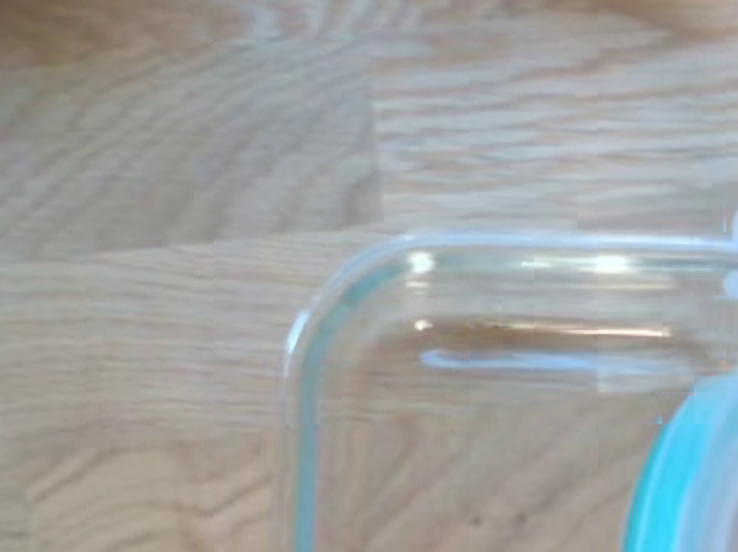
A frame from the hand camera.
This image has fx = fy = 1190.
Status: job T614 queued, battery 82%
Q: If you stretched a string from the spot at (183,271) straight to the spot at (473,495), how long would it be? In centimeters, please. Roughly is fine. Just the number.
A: 10
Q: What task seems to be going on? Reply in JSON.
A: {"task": "possibly approaching or handling a clear container", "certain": false}
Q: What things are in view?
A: A clear, rounded-corner container and a curved turquoise object are on a wood-grain surface.
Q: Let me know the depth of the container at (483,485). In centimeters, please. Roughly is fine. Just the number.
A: 31
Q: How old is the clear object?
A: Can't tell from a photo.
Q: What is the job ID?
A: T614
